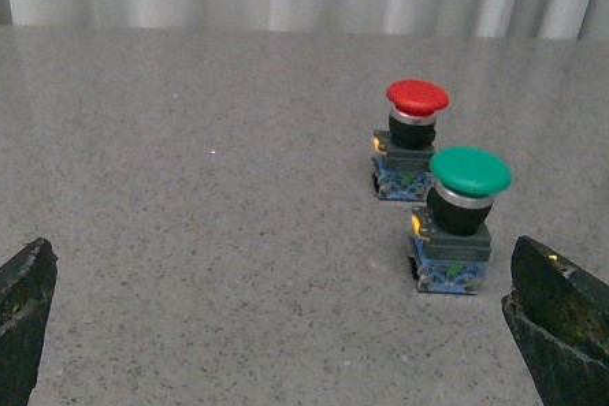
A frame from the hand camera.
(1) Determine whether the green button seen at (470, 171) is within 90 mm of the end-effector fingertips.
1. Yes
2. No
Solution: 2. No
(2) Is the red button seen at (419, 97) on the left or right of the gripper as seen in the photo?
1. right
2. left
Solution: 1. right
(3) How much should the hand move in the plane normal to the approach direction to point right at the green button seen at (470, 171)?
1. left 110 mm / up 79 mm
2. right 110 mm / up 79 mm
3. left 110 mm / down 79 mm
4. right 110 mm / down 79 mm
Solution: 4. right 110 mm / down 79 mm
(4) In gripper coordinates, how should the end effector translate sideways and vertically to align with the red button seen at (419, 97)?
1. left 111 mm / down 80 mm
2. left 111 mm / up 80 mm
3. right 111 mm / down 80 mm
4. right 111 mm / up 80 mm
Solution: 3. right 111 mm / down 80 mm
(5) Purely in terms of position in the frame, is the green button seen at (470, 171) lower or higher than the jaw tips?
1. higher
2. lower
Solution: 1. higher
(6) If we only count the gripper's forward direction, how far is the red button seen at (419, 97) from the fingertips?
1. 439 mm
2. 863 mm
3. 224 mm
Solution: 3. 224 mm
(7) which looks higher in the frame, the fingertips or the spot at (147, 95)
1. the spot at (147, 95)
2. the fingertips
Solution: 1. the spot at (147, 95)
